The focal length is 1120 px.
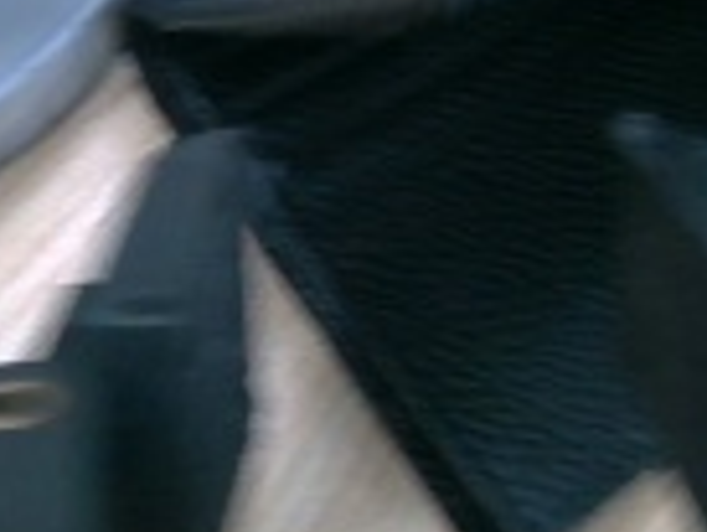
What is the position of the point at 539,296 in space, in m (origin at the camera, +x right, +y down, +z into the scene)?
(0.026, 0.004, 0.161)

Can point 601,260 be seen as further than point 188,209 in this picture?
Yes

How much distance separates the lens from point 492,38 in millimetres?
176

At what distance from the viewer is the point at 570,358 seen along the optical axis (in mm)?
156

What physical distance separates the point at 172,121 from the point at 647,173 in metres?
0.092

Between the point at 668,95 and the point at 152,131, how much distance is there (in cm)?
8.2

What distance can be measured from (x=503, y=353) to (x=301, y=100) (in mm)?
48

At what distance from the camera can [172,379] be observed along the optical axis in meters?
0.076

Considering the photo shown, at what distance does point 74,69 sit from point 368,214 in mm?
49

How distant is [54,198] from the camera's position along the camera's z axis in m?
0.163

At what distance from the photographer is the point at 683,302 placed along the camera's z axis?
0.088 metres

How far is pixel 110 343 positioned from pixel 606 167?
11.1 centimetres

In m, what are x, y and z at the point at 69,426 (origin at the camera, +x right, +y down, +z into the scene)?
(-0.018, 0.010, 0.070)

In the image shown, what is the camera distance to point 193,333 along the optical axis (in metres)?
0.077

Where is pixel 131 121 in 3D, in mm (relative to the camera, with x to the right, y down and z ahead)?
(-34, -22, 170)

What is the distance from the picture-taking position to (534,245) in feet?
0.538

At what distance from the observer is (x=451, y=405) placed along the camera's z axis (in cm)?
15.3

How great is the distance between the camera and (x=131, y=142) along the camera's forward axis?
16.9 centimetres

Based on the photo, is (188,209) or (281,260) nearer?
(188,209)
